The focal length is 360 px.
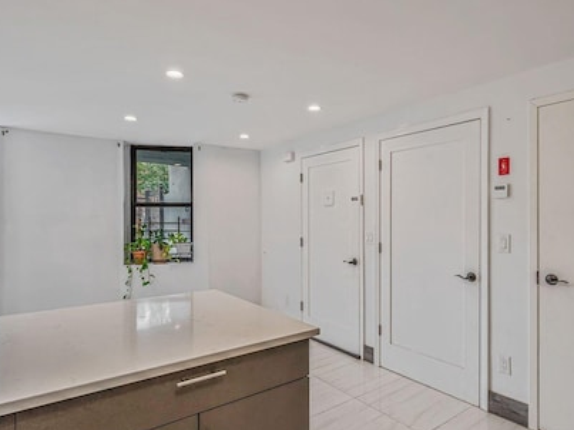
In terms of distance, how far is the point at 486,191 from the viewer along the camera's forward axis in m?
2.48

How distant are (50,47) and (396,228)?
2.68m

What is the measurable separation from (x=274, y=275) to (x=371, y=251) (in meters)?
1.76

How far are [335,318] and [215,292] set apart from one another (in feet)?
6.53

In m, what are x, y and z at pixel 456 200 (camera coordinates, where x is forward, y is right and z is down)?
(2.68, 1.29, -0.11)

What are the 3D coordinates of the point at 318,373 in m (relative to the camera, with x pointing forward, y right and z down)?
(3.17, 0.29, 1.41)

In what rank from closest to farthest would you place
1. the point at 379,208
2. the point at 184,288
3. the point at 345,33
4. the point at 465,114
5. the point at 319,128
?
1. the point at 345,33
2. the point at 465,114
3. the point at 379,208
4. the point at 319,128
5. the point at 184,288

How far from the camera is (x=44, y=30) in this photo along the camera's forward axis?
1932 millimetres

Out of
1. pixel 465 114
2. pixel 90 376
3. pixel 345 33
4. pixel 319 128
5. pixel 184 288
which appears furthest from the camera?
pixel 184 288

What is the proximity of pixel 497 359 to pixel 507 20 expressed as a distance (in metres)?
2.09

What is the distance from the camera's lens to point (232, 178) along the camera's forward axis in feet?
16.2

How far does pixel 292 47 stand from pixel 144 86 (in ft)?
4.03

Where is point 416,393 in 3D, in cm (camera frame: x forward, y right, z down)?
(274, 102, 140)

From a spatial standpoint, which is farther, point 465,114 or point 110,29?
point 465,114

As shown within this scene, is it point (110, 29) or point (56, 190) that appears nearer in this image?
point (110, 29)

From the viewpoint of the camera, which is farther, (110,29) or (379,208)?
(379,208)

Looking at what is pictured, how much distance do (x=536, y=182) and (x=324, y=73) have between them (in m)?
1.52

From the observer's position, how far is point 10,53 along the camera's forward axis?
221 cm

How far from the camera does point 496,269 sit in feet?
7.96

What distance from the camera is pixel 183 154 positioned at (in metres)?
4.93

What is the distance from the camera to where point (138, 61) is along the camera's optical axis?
90.0 inches

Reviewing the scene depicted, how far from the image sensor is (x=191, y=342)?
4.31 feet

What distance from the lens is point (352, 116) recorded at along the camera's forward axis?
3.39 meters
